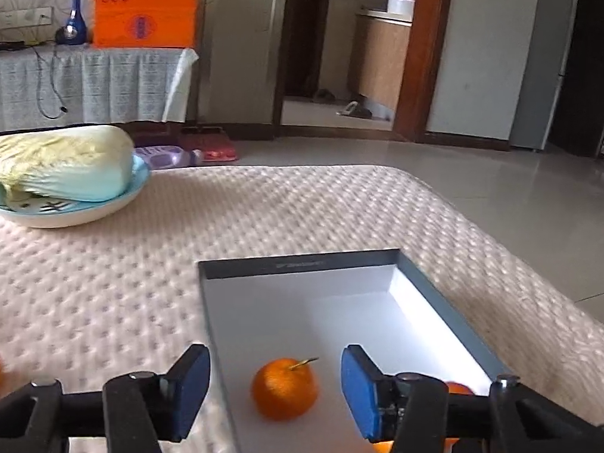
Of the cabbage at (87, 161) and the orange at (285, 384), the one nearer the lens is the orange.
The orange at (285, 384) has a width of 38 millimeters.
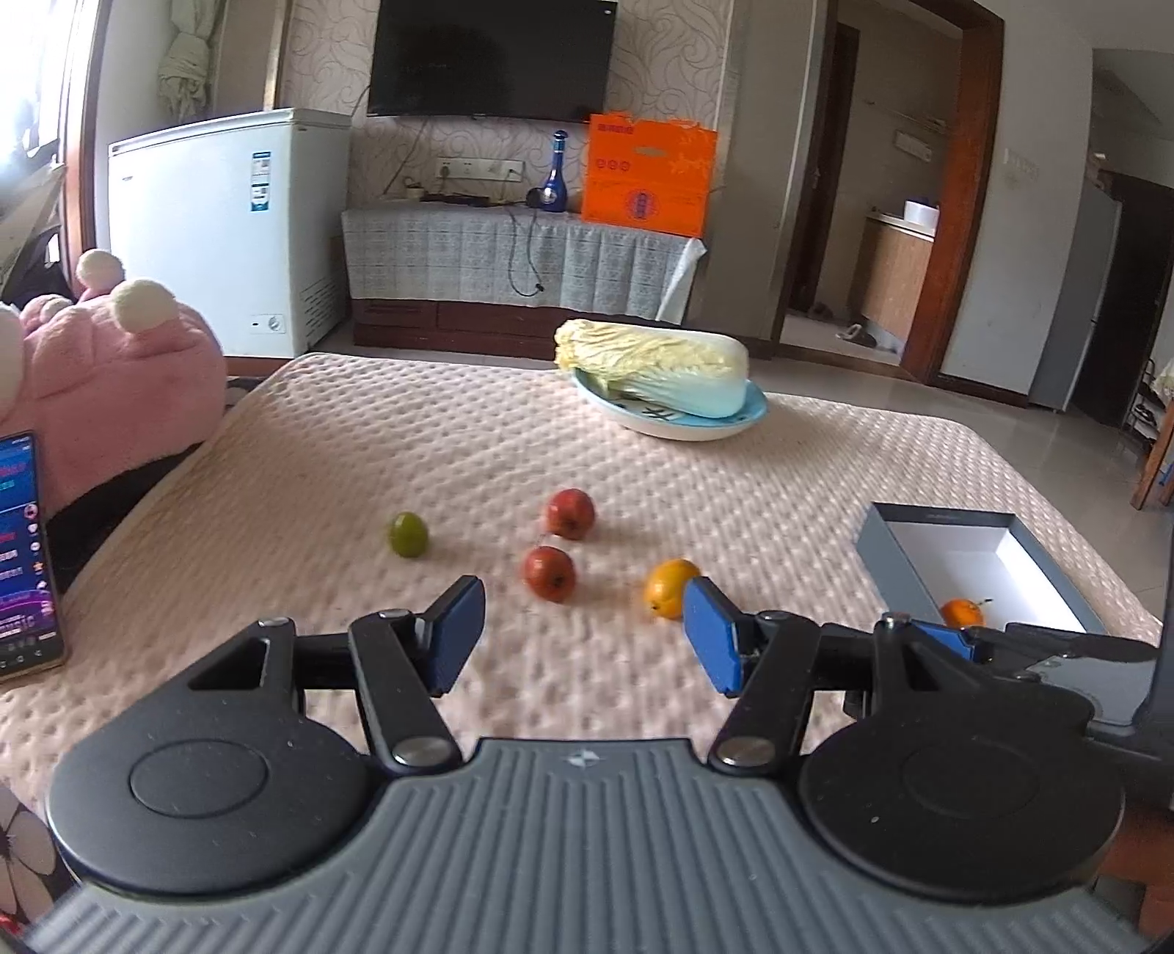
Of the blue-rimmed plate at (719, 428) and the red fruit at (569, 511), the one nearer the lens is the red fruit.
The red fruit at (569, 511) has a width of 32 millimeters.
